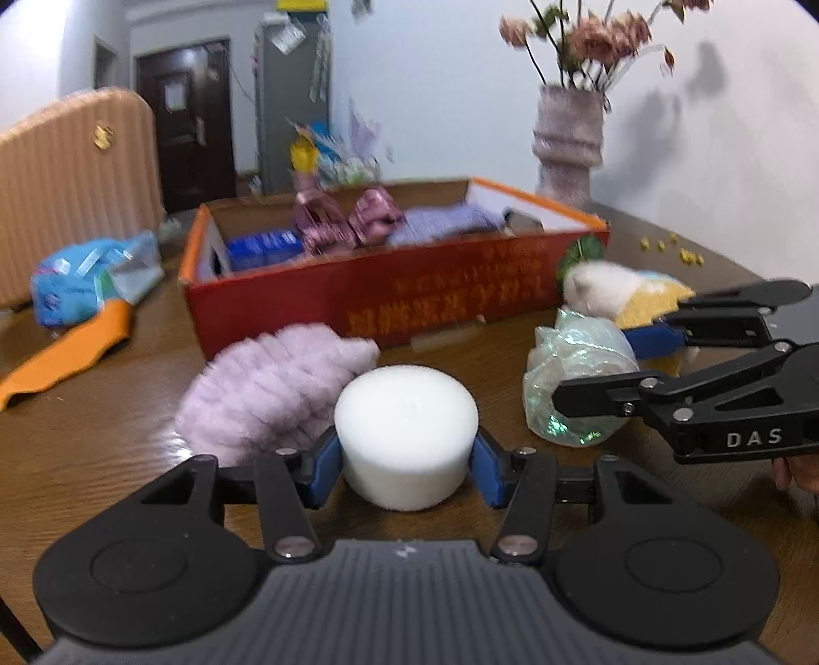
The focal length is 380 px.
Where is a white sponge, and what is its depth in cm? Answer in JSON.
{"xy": [405, 421], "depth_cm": 13.4}
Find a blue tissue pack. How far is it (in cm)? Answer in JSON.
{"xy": [260, 250], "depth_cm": 34.6}
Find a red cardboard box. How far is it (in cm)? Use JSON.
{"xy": [382, 294], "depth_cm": 22.7}
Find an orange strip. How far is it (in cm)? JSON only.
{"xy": [578, 216], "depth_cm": 32.2}
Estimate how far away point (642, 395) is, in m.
0.129
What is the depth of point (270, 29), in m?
2.008
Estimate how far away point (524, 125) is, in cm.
96.4
